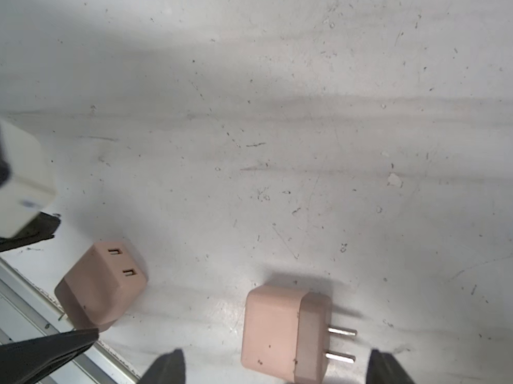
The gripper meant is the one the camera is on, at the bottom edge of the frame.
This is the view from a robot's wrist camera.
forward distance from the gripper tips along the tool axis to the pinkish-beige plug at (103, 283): 10.8 cm
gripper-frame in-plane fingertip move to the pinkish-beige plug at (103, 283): 11.3 cm left and 7.1 cm down
